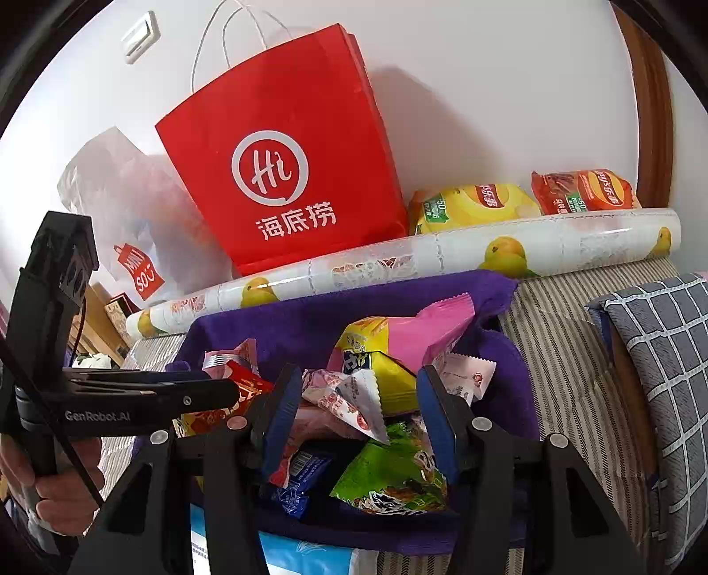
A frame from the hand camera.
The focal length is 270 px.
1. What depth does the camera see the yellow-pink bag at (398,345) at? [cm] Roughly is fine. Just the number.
16
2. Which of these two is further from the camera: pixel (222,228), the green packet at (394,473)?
pixel (222,228)
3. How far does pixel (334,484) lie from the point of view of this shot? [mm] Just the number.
147
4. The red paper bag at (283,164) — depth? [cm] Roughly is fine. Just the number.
23
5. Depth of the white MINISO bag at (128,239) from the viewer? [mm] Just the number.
262
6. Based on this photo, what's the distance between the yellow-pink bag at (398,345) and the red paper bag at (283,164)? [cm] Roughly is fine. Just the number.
20
